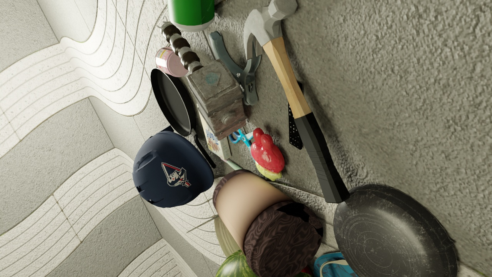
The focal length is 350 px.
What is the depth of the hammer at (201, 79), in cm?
75.9
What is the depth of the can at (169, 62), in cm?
88.2
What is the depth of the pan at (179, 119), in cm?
105.3
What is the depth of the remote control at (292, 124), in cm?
62.7
